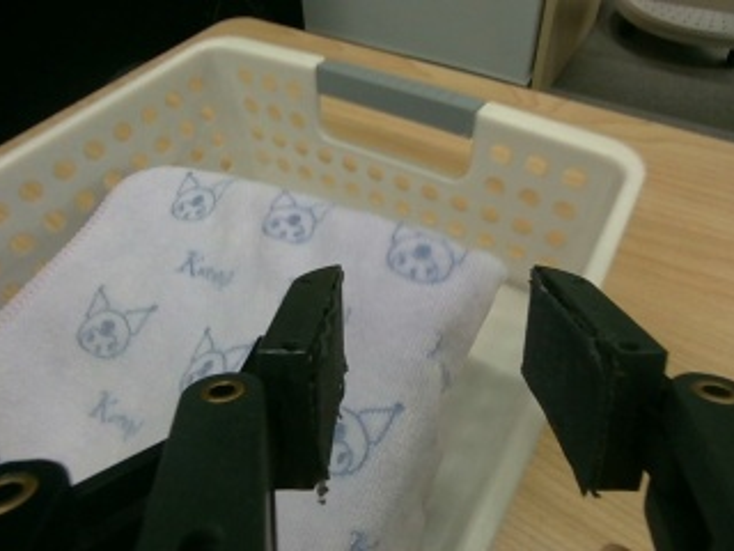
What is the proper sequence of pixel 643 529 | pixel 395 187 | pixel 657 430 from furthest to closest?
pixel 395 187 → pixel 643 529 → pixel 657 430

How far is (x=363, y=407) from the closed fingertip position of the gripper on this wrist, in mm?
42

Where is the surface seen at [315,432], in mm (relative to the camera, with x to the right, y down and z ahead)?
(-7, 23, 74)

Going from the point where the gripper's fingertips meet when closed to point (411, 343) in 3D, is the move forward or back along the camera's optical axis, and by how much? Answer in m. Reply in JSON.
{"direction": "forward", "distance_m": 0.031}

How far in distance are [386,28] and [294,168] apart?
1.265m

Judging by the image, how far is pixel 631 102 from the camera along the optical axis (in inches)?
51.81

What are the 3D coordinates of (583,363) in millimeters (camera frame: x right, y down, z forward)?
(34, 14, 76)

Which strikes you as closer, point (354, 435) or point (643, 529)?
point (354, 435)

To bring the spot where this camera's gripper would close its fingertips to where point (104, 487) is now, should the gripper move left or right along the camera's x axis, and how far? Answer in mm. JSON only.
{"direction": "left", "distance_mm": 48}

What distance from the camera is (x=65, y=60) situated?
0.883 meters

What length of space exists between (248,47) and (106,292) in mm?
129

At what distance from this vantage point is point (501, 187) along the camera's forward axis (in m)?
0.202

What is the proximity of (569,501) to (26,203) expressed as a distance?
0.233 m

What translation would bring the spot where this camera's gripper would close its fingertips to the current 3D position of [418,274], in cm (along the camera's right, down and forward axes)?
(0.1, -0.7, 4.1)

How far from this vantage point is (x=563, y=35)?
1.307 metres

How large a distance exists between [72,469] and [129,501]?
0.124 metres

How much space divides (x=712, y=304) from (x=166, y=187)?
0.250 metres

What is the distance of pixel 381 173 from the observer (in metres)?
0.235

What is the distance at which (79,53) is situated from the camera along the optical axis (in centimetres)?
89.7

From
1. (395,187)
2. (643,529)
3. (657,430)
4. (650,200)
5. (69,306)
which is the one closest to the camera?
(657,430)

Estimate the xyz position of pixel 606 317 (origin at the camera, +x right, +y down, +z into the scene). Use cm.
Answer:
(3.9, 0.7, 7.8)

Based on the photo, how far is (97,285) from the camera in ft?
0.636

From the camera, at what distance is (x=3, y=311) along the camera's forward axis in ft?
0.638

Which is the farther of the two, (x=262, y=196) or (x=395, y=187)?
(x=395, y=187)

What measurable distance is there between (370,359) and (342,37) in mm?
1490

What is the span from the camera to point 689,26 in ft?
4.486

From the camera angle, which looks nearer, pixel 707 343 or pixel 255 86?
pixel 707 343
